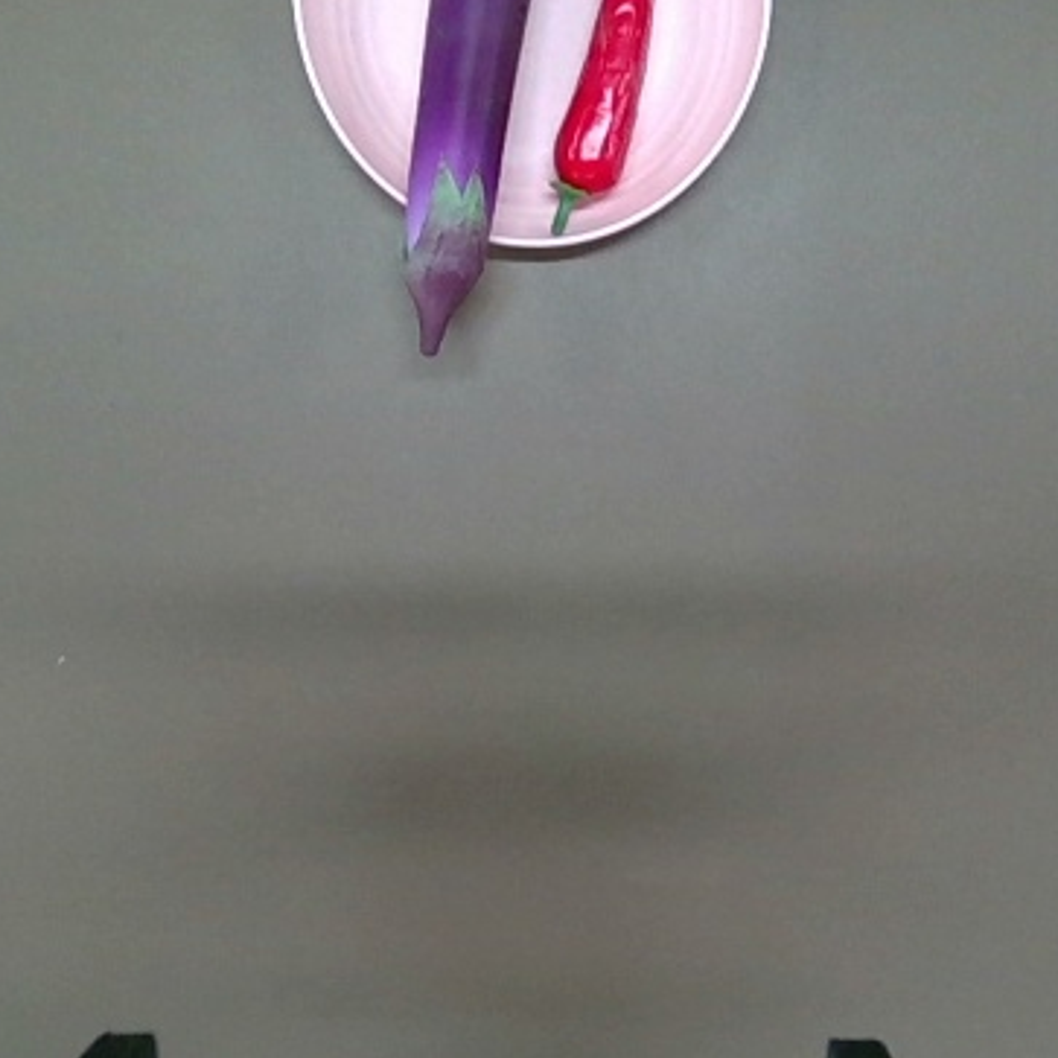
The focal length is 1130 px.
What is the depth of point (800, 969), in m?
0.588
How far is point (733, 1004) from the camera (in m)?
0.592
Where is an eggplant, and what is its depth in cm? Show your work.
Pixel: (432, 205)
Edge pixels: (414, 125), (503, 141)
Span in pixels = √((503 − 414)² + (141 − 125)²) = 90 px
True span ≈ 3.6 cm
Distance = focal length × true span ÷ span in pixels = 1130 × 3.6 ÷ 90 = 45.2 cm
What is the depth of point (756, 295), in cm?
51.2
